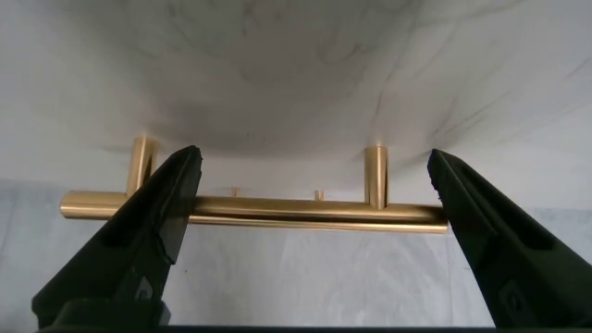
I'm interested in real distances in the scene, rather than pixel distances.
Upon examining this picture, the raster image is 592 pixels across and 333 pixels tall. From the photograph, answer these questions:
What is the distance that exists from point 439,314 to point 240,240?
1.223ft

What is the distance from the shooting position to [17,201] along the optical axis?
541 mm

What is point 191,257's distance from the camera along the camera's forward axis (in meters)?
0.527

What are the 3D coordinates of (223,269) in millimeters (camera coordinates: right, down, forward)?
(-125, 182, 526)

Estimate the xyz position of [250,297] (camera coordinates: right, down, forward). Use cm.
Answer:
(-7.7, 22.7, 51.9)

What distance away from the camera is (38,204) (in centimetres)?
54.0

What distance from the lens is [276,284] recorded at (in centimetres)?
52.5

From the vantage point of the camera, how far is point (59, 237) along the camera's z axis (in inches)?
20.86

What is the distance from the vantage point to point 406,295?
0.528 metres

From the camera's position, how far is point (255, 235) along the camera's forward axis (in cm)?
53.8

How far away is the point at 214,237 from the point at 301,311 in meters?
0.198

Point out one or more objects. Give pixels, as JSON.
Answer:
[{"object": "handle bar", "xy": [277, 212]}]

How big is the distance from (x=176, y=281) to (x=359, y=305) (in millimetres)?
320

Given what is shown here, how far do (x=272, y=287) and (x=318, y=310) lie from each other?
0.089 metres

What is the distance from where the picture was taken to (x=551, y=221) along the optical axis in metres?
0.555
